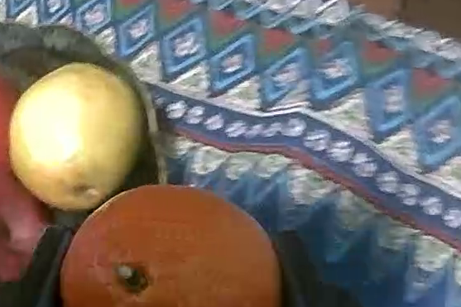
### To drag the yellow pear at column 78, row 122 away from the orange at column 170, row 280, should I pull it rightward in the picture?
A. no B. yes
A. no

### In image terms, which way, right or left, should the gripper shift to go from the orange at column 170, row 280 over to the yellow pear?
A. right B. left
B. left

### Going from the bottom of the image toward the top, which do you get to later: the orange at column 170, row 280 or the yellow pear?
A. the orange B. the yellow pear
B. the yellow pear

